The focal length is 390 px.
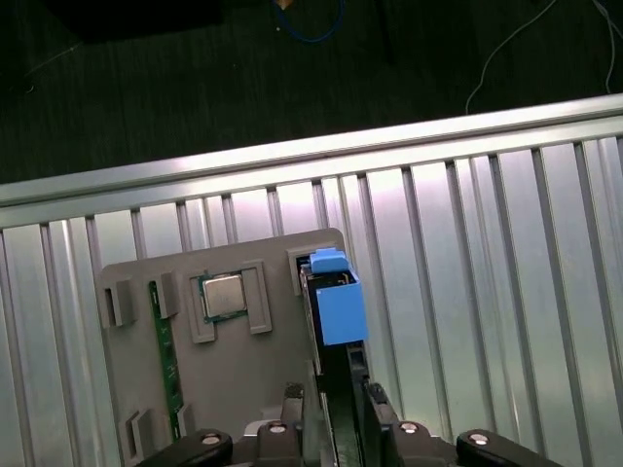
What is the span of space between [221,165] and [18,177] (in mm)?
1145

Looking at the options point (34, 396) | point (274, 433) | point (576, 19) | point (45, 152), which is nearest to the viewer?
point (274, 433)

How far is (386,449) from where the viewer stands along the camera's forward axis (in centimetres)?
11.6

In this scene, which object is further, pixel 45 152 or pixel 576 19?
pixel 576 19

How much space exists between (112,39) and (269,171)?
113.2 centimetres

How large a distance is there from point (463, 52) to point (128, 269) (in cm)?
123.1

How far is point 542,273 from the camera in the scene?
33.8cm

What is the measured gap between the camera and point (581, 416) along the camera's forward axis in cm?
33.6

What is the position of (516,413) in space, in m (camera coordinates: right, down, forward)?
(0.180, 0.154, 0.335)

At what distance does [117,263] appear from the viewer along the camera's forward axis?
32.5 centimetres

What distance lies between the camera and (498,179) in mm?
341

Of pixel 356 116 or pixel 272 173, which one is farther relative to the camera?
pixel 356 116

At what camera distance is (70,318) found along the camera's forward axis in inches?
12.81

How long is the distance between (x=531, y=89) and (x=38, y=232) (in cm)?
135.4

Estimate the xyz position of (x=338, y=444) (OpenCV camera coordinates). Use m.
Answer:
(0.012, 0.095, 0.176)

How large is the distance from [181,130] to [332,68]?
0.492 m

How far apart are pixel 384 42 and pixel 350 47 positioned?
10.7 centimetres

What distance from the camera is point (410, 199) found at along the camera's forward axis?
341 mm

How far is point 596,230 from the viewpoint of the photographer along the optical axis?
1.120 ft

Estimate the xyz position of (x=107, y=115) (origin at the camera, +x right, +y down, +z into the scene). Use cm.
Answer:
(-61.3, -36.8, 114.6)

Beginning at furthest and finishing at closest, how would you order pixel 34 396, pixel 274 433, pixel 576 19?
pixel 576 19
pixel 34 396
pixel 274 433

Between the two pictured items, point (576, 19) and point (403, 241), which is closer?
point (403, 241)

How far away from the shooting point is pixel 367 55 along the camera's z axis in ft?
3.839
